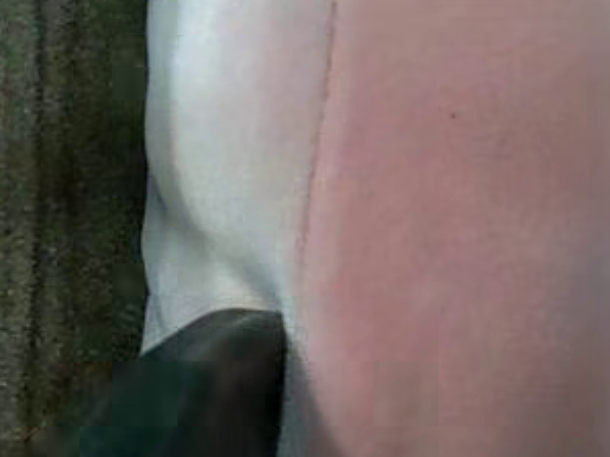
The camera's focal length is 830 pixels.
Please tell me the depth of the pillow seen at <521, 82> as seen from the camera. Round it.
8 cm
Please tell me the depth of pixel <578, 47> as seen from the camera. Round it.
8 cm
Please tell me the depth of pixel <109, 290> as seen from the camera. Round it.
13 cm
